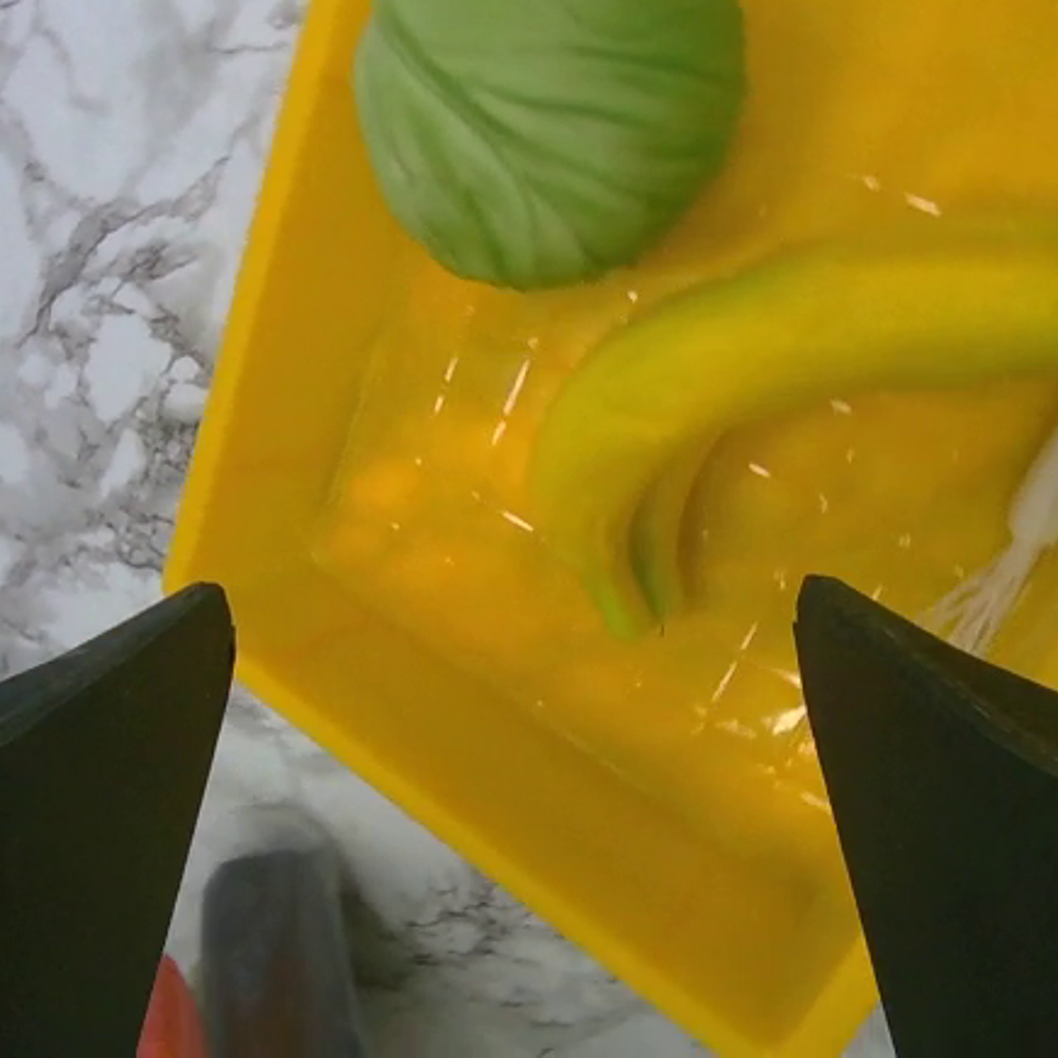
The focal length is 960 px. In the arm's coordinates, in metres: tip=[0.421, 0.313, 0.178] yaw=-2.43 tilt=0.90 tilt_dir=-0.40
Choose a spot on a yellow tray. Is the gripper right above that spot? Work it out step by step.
Yellow tray: at (974, 47)
Spot straight below the gripper: (778, 502)
Error right in the picture ≈ 0.052 m
Error up in the picture ≈ 0.117 m
Picture right, in the arm's axes = (cos(yaw), sin(yaw)) = (cos(-2.43), sin(-2.43)) = (-0.757, -0.653)
Picture up, in the arm's axes = (-sin(yaw), cos(yaw)) = (0.653, -0.757)
Move = error right × picture right + error up × picture up = 0.052 × (-0.757, -0.653) + 0.117 × (0.653, -0.757) = (0.037, -0.123) m
Target = tip + move = (0.421, 0.313) + (0.037, -0.123) = (0.458, 0.190) m
Length of the move = √(0.037² + (-0.123)²) = 0.128 m
Lined up (within 0.02 m)? 0.128 ≥ 0.02, so no
